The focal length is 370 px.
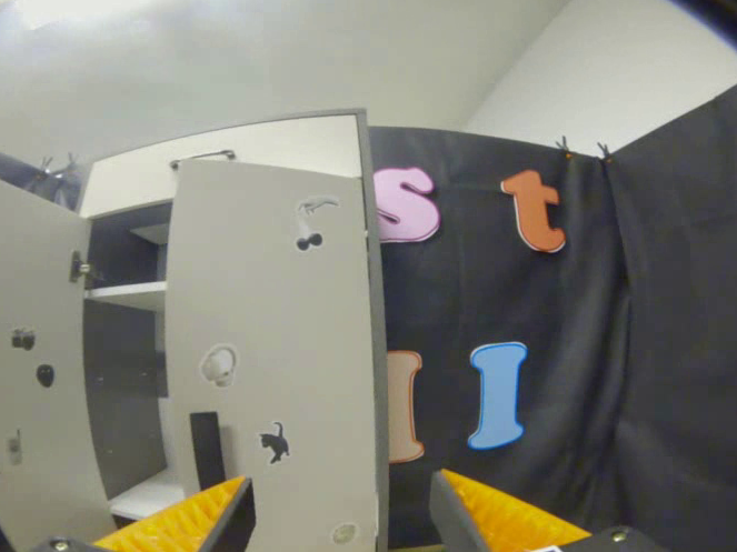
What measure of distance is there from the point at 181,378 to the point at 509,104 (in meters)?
2.408

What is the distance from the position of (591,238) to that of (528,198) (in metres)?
0.249

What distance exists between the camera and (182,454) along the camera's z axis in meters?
0.324

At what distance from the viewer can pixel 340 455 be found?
398 millimetres

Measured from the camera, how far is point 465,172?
0.958 m

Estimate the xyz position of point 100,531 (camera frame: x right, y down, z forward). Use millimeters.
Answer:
(-449, 465, 313)

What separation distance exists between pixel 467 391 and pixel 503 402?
0.108m

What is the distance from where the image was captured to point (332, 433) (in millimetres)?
405

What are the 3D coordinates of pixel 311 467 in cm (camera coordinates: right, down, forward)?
(-6.9, 27.3, 38.5)

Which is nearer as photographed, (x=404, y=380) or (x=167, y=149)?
(x=167, y=149)

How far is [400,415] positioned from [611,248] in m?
0.866

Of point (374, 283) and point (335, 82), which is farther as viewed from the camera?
point (335, 82)

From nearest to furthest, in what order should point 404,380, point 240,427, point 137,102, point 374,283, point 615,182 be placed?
point 240,427
point 374,283
point 404,380
point 615,182
point 137,102

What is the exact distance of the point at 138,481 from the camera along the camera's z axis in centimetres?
49.8

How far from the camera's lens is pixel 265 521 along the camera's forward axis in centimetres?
34.6

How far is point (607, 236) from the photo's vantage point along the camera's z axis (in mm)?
952

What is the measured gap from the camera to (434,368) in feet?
2.634

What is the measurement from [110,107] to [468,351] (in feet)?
8.500

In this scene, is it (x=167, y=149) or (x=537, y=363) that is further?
(x=537, y=363)

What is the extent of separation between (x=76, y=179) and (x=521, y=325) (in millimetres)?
1422

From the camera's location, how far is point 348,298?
0.457 m

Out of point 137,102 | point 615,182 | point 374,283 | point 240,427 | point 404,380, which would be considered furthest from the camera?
point 137,102

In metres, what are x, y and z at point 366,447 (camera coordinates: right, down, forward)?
(0.001, 0.247, 0.407)
